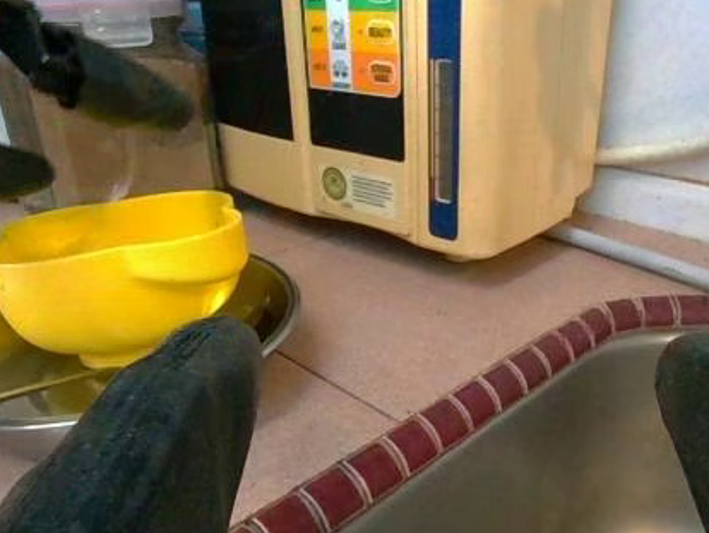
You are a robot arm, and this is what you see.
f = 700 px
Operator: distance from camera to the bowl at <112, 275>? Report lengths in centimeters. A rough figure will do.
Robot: 26 centimeters
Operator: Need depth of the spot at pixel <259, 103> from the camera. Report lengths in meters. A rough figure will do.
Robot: 0.43 meters
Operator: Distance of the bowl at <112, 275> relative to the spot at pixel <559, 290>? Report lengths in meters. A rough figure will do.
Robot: 0.23 meters
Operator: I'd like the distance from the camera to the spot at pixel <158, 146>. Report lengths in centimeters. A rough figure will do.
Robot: 44 centimeters
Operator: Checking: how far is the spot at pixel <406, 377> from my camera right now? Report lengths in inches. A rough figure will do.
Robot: 11 inches
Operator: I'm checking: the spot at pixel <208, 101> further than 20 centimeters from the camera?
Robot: yes
